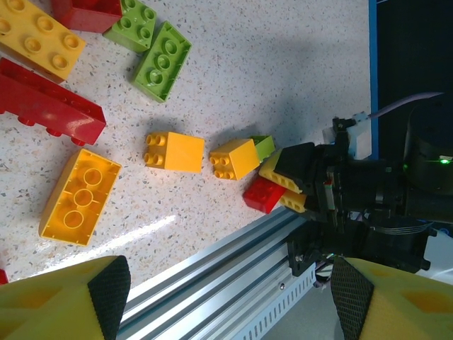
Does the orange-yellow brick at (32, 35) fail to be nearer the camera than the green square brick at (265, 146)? no
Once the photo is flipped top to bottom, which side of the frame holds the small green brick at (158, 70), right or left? left
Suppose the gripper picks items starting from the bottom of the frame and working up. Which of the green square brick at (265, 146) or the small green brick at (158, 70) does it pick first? the green square brick
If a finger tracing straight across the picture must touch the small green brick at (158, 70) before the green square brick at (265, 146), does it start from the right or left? left
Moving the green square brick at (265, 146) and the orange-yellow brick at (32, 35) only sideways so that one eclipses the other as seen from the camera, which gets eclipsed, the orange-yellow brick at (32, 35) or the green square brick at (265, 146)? the green square brick
